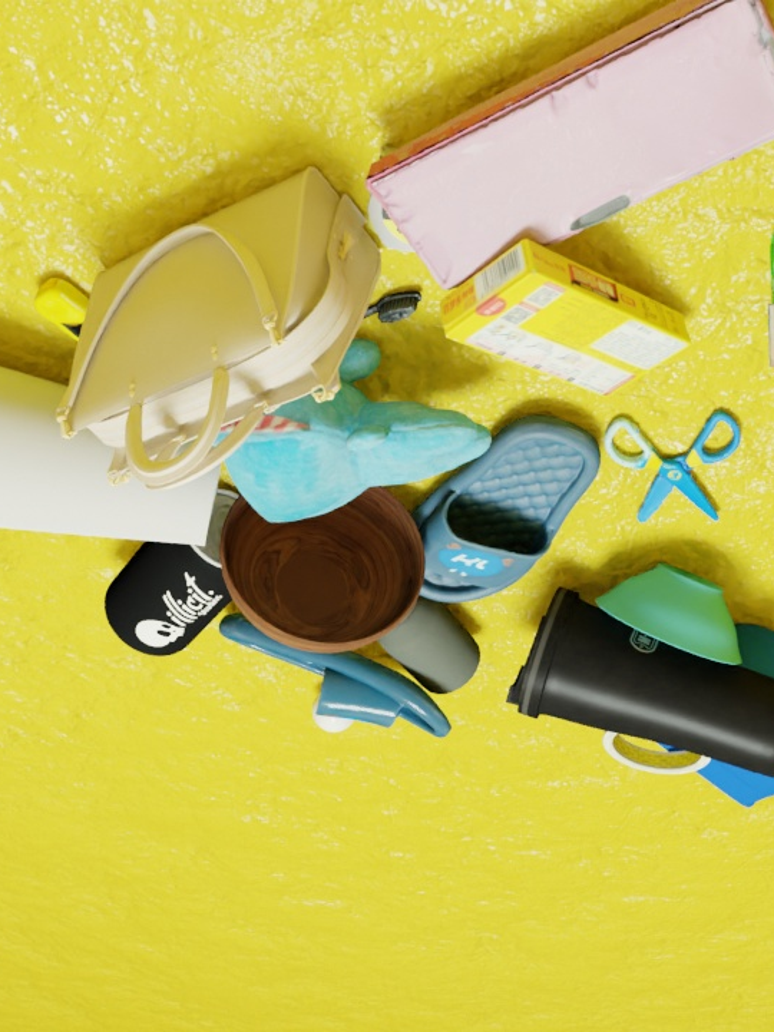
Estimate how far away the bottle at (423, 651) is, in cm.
107.6
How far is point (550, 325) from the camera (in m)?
0.794
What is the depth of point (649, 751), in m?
1.122
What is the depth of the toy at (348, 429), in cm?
86.8
